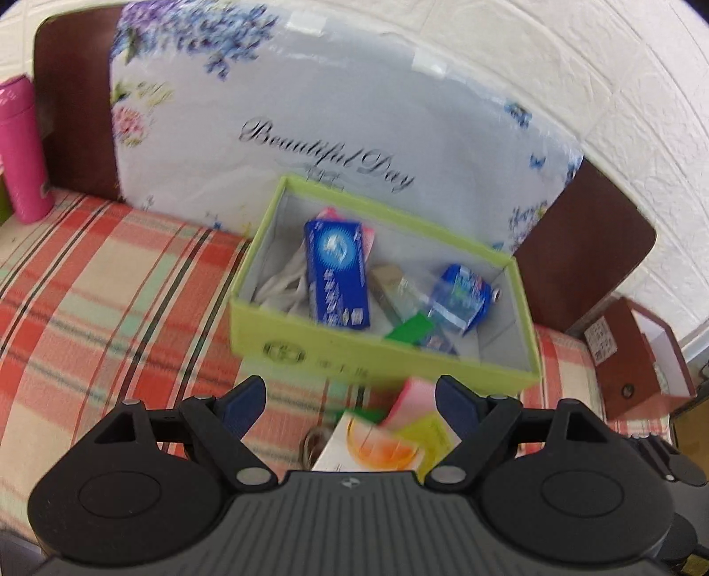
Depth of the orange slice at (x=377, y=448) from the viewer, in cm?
20.5 centimeters
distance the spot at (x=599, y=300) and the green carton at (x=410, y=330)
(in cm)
35.8 centimeters
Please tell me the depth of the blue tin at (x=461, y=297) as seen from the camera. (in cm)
33.1 centimeters
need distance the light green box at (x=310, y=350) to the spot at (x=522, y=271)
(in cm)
28.8 centimeters
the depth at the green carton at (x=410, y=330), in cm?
27.6 centimeters
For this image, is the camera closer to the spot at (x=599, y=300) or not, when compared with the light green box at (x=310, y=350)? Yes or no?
no
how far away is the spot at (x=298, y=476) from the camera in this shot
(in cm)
6.0 centimeters
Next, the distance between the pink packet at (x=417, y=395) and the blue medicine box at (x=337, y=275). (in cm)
12.9 centimeters
